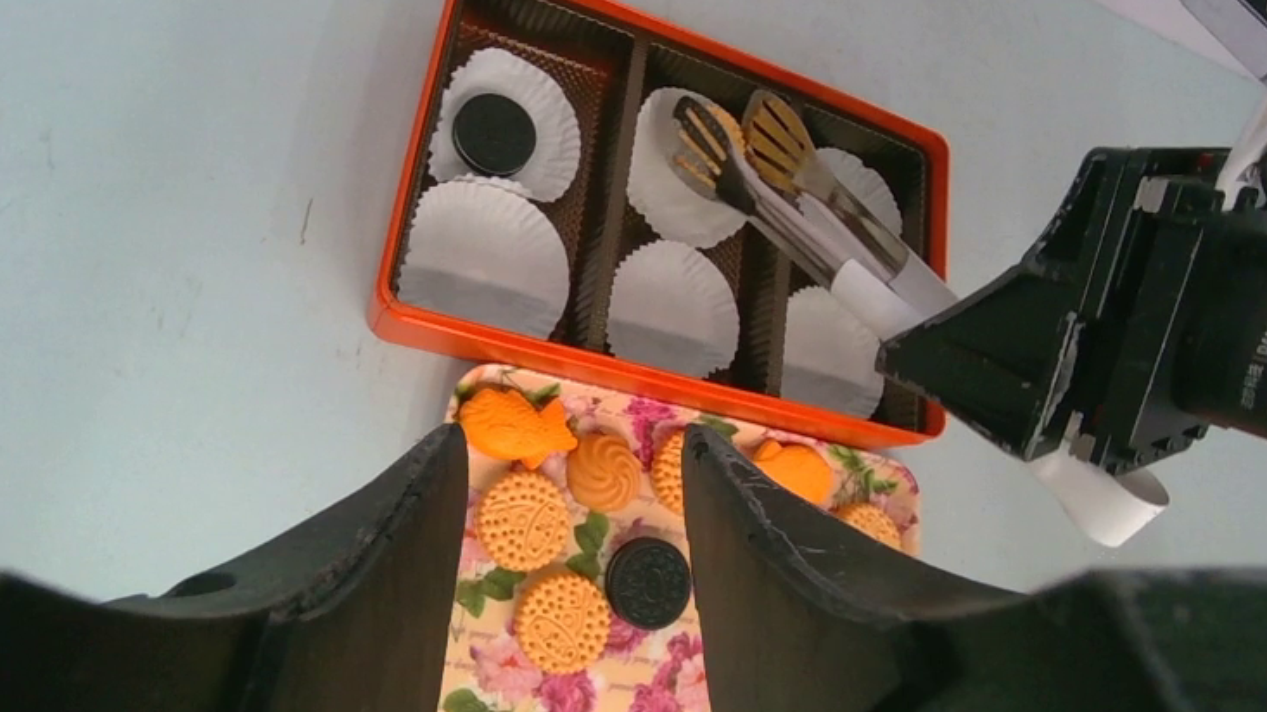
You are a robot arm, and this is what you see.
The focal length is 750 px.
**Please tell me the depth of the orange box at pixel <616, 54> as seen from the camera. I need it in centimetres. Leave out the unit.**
42.4

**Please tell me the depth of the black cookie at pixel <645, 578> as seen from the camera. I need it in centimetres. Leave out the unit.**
38.5

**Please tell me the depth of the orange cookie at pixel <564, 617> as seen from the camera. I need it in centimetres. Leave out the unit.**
36.4

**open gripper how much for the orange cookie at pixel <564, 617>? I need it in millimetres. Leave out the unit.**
47

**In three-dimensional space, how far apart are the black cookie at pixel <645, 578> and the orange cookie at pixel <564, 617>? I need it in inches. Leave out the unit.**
1.9

